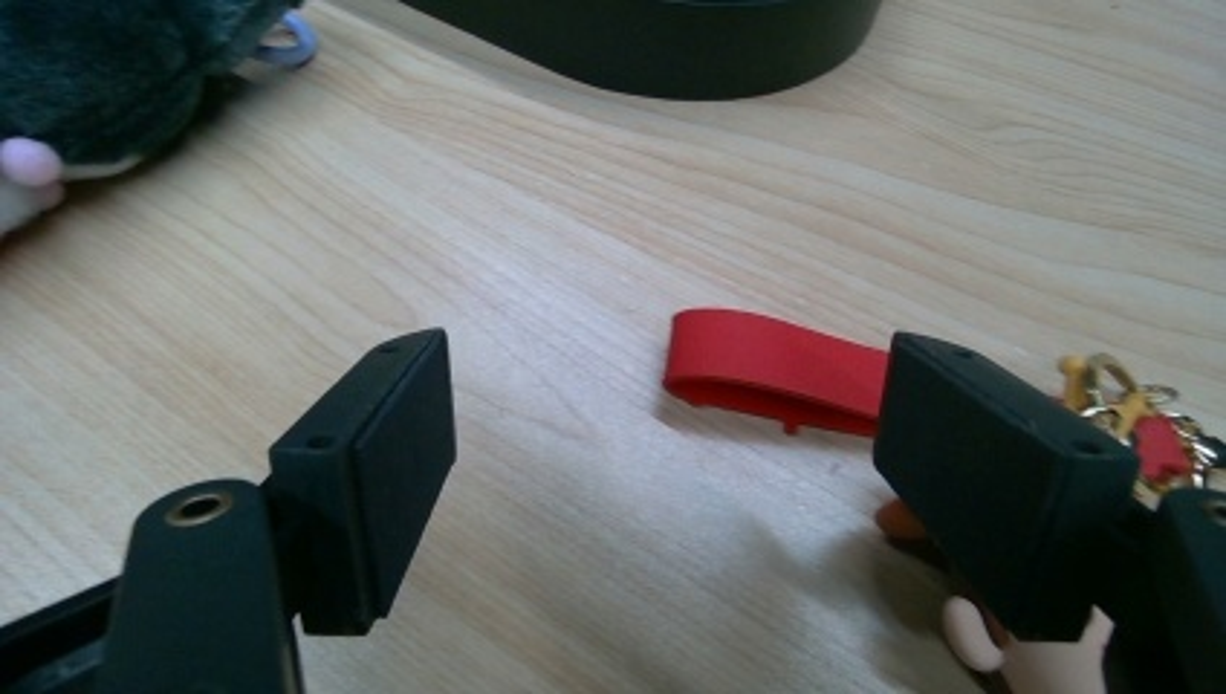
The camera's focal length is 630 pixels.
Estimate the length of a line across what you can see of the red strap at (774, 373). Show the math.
Actual size ≈ 2.1 cm
Edges: (762, 415), (789, 324)
Apparent size = √((789 − 762)² + (415 − 324)²) = 95 px
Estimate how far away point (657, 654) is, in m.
0.110
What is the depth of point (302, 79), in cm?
18.5
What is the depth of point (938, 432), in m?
0.083
